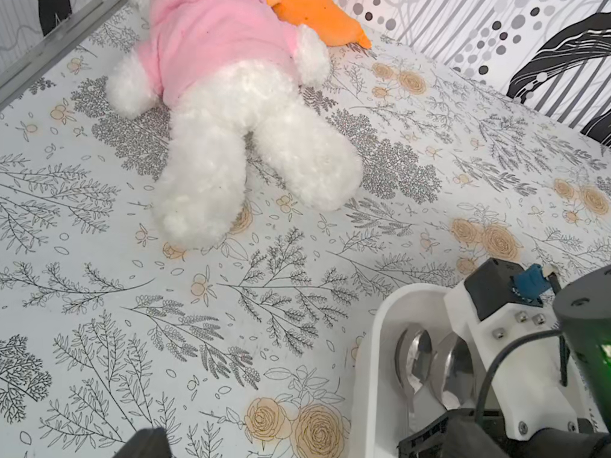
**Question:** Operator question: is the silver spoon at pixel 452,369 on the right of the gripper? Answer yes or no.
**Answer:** yes

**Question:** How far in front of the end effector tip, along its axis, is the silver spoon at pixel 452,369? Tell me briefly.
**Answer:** It's 6.6 inches.

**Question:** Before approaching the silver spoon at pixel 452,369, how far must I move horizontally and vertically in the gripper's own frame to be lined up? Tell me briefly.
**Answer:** You'd move 4.6 inches to the right and 6.1 inches down.

